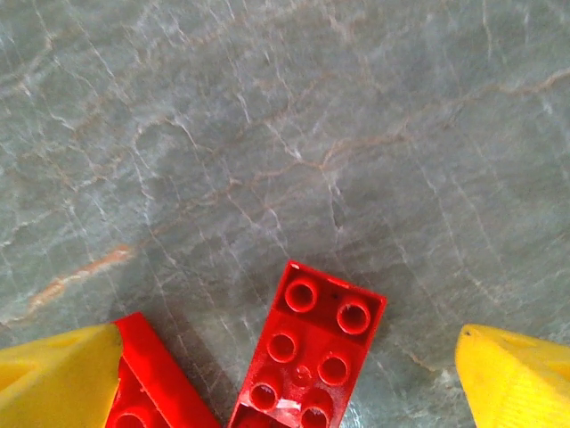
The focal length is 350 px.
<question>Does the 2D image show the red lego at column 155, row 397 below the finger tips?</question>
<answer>Yes.</answer>
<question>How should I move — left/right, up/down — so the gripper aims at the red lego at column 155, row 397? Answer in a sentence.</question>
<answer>Translate 4.3 cm to the left and 2.9 cm down.</answer>
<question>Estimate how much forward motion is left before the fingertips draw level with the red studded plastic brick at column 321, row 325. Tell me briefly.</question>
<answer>About 1.0 cm, forward only.</answer>
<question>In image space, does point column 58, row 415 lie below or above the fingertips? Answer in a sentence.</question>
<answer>In the shot, point column 58, row 415 is below the fingertips.</answer>
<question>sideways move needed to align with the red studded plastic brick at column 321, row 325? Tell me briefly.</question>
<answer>1.0 cm to the right, roughly.</answer>
